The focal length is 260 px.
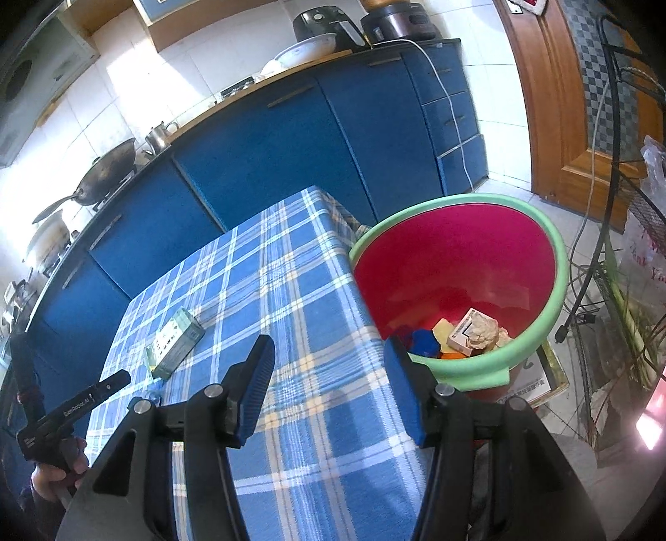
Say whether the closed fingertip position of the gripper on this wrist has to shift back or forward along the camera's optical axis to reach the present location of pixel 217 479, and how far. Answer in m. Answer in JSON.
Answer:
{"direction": "back", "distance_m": 0.087}

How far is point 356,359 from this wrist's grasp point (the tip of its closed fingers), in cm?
5.6

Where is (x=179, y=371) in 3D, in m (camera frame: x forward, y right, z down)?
(0.254, -0.182, 0.116)

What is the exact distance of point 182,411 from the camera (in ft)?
0.222

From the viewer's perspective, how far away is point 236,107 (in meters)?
0.539

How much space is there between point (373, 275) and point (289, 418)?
21.5 cm

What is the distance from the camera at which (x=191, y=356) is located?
264mm

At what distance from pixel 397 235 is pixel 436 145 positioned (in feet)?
2.725

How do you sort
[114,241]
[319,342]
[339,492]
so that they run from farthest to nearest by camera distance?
[114,241], [319,342], [339,492]

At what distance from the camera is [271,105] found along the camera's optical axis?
1.898 feet

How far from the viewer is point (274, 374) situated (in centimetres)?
19.8

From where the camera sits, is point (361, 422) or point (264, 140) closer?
point (361, 422)

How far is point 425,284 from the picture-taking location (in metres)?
0.395

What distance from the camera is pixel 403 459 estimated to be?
0.373ft

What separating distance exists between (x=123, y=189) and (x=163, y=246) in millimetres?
213

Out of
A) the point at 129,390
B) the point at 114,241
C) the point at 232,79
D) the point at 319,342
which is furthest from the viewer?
the point at 232,79

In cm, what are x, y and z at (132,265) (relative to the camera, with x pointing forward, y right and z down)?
(59.1, -58.3, -3.0)

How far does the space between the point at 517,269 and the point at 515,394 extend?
0.201m

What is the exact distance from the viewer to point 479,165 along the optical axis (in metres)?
1.077

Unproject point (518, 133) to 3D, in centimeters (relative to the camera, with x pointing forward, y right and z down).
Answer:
(80.7, 87.8, -66.0)

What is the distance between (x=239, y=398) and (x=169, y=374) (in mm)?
256

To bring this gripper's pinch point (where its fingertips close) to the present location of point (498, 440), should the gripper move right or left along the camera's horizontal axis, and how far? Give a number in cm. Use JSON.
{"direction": "right", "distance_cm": 5.1}

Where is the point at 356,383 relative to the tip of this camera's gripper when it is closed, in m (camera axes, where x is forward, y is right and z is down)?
(0.034, 0.017, 0.037)

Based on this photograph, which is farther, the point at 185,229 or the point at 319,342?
the point at 185,229

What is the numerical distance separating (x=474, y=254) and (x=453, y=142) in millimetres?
897

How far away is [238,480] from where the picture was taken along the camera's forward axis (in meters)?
0.136

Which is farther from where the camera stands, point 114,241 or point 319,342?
point 114,241
